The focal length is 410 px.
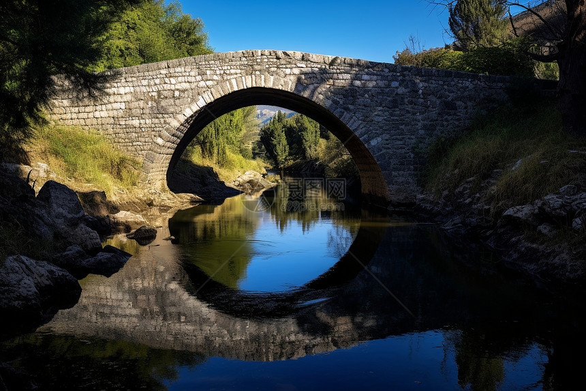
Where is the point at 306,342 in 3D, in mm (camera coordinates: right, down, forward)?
(117, 1225, 3422)

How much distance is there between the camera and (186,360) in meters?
3.10

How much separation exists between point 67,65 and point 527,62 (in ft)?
38.4

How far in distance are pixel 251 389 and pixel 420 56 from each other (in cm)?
1639

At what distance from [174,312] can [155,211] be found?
23.1 ft

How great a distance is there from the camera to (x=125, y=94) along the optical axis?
10.5 metres

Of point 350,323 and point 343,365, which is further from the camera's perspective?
point 350,323

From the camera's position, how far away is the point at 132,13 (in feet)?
54.0

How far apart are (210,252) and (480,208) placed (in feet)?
16.1

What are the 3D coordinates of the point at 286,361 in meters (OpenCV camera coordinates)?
(-0.05, 1.26, 3.09)

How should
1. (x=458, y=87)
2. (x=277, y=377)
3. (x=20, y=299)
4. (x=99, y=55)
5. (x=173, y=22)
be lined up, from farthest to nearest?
(x=173, y=22)
(x=458, y=87)
(x=99, y=55)
(x=20, y=299)
(x=277, y=377)

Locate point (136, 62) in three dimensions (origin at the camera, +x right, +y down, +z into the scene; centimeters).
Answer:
(-598, -508, 1564)

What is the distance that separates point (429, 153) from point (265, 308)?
8094 millimetres

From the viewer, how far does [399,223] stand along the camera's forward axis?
30.5ft

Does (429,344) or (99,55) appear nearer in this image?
(429,344)

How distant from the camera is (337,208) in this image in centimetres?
1275

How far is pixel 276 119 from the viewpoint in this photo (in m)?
42.6

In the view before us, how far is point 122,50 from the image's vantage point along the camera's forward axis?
635 inches

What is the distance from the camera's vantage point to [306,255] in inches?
256

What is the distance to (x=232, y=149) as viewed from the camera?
22094mm

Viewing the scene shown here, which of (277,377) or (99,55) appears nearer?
(277,377)

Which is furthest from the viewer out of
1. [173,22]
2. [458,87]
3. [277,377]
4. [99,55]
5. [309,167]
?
[309,167]

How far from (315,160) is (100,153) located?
23.8 meters
